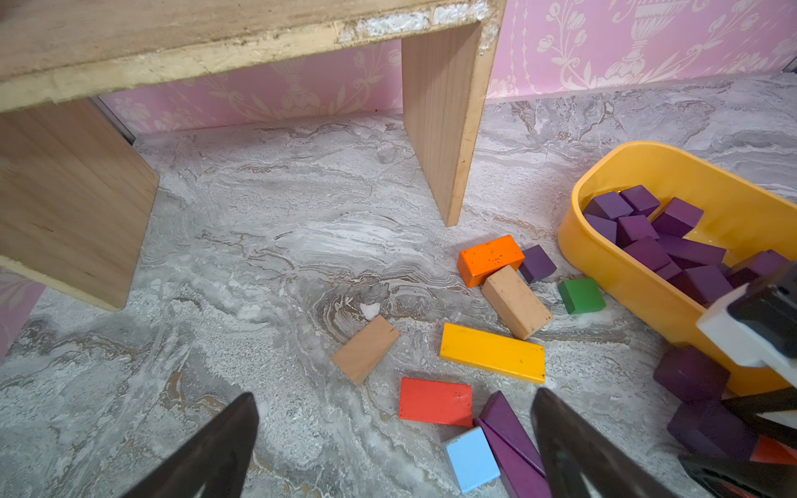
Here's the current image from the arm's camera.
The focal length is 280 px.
Should someone behind the camera, looking the same way, grab the green block seen at [579, 291] with their left or right hand if they want to reach across their body?
A: right
B: left
B
With the camera turned upside down around its lens axis, which side of the orange block seen at [485, 258] would the purple brick seen at [676, 220] be on, left or right?
A: right
B: left
B
If arms enter from the left and right edges of the photo and the nearer arm always does the grasp, should the right arm take the purple brick seen at [676, 220]?
A: no
B: yes
B
If this photo were flipped left to right, which half would the part of the yellow-orange storage bin seen at [668, 168] appear in, right or left?
A: left
B: right
A
